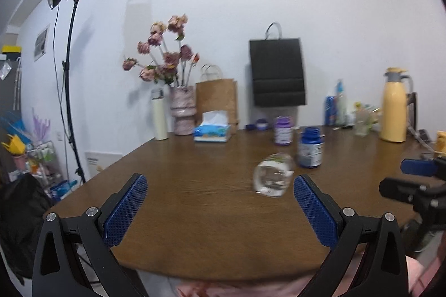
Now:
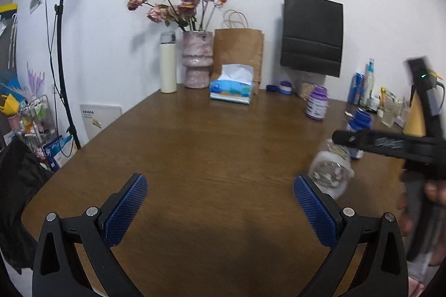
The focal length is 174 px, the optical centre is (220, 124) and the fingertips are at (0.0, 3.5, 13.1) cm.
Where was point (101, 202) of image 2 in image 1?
[101, 203]
